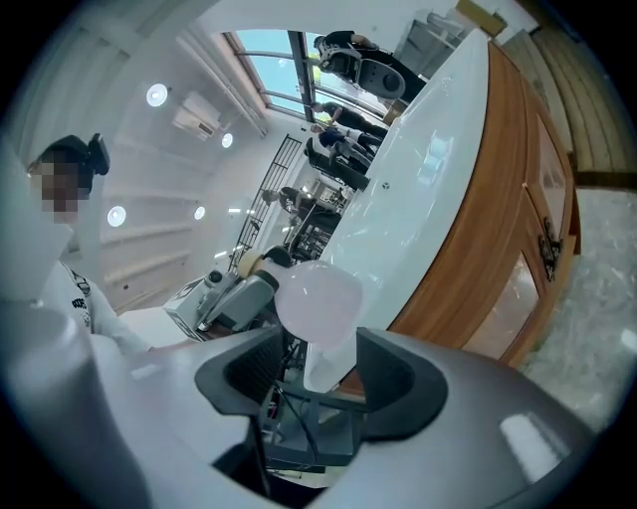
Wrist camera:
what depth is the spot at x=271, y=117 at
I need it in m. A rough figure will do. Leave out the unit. 4.2
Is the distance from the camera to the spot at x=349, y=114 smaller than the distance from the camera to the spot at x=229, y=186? Yep.
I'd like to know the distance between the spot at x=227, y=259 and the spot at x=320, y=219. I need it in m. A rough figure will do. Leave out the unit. 6.1
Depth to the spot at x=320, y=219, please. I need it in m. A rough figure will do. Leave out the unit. 2.3
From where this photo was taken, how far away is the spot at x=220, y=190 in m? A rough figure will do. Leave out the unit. 5.5
